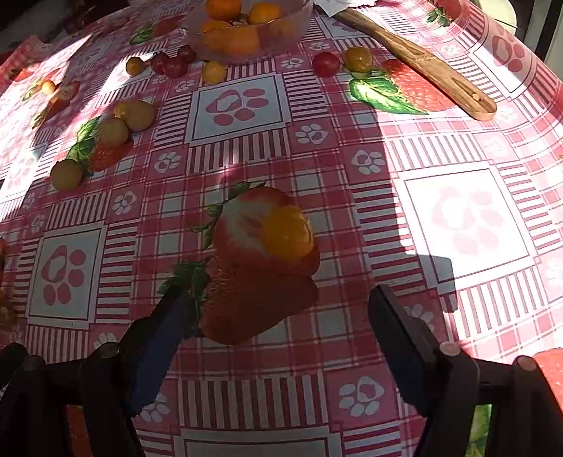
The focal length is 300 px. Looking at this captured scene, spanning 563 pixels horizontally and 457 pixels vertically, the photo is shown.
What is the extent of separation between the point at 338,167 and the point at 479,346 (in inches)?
4.82

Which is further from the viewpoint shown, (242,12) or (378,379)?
(242,12)

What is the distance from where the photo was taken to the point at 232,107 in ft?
0.666

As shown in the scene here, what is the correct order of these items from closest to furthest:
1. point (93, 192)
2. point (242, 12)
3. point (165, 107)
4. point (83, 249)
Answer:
point (83, 249) → point (93, 192) → point (165, 107) → point (242, 12)

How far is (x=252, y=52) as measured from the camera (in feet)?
0.686

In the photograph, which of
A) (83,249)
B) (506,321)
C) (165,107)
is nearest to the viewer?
(506,321)

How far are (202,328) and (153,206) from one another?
0.082 metres

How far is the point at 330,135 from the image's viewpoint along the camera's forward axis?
0.176 meters

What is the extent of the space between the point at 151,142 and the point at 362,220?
0.158 metres

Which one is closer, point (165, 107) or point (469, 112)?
point (469, 112)

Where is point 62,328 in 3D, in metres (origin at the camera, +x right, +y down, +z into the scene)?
(-0.132, 0.063, 0.137)

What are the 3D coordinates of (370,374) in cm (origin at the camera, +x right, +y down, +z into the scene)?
(3.8, 6.2, 11.2)

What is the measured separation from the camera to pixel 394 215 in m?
0.146

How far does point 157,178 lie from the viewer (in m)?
0.179

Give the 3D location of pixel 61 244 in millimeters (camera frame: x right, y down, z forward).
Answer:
(-154, 13, 166)

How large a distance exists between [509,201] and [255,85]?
0.198 m

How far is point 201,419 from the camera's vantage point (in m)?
0.110

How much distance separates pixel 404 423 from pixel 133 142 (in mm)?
247

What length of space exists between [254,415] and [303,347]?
0.125 feet

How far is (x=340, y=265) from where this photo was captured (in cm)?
13.8

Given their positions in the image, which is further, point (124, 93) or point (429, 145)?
point (124, 93)

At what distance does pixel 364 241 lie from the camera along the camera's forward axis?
14.2 centimetres

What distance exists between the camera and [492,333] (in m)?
0.108
